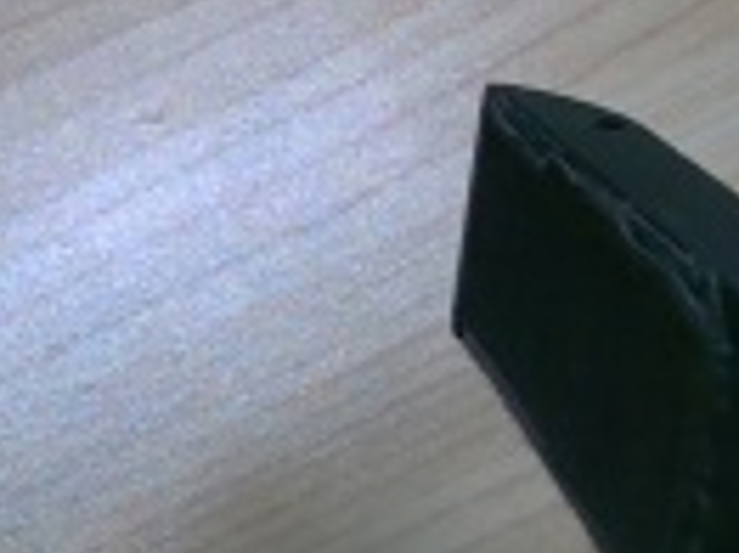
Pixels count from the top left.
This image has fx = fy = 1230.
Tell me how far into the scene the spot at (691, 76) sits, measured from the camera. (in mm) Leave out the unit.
173
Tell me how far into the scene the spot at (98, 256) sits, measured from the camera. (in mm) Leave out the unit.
129
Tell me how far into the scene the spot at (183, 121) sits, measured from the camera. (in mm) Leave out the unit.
139
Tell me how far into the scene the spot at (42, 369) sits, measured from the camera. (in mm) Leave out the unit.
121
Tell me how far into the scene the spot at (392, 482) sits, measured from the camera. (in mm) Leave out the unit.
133
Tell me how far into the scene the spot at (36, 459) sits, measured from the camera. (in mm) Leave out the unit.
118
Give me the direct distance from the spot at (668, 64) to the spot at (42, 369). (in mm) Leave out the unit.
95
